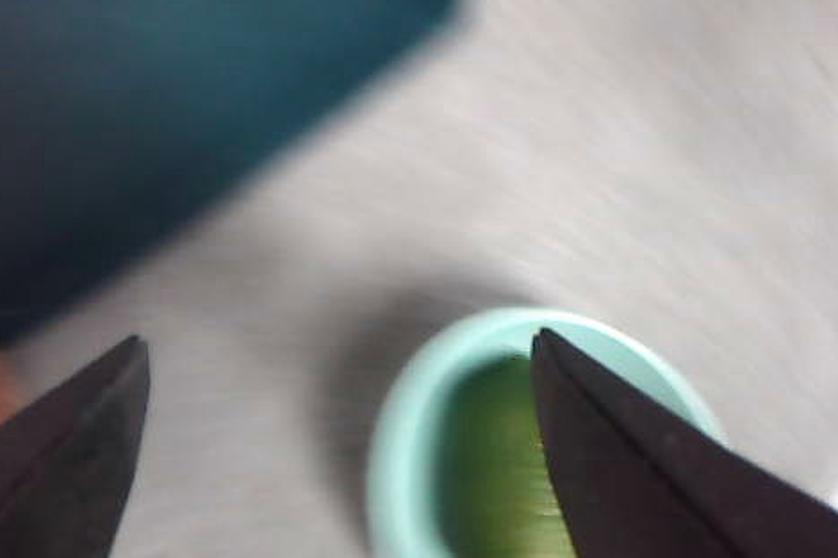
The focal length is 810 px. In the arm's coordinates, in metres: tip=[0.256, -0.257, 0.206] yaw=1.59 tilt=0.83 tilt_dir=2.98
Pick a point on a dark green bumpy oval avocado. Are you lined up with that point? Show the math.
Dark green bumpy oval avocado: pixel (501, 525)
Spot straight below the gripper: (248, 472)
Gap right in the picture ≈ 0.077 m
Gap up in the picture ≈ -0.018 m
Picture right, in the arm's axes = (cos(yaw), sin(yaw)) = (cos(1.59), sin(1.59)) = (-0.019, 1.000)
Picture up, in the arm's axes = (-sin(yaw), cos(yaw)) = (-1.000, -0.019)
Move = gap right * picture right + gap up * picture up = 0.077 * (-0.019, 1.000) + (-0.018) * (-1.000, -0.019) = (0.017, 0.077) m
Goal = tip + move = (0.256, -0.257) + (0.017, 0.077) = (0.273, -0.180) m
Length of the move = sqrt(0.017^2 + 0.077^2) = 0.079 m
Lined up (within 0.02 m)? 0.079 >= 0.02, so no
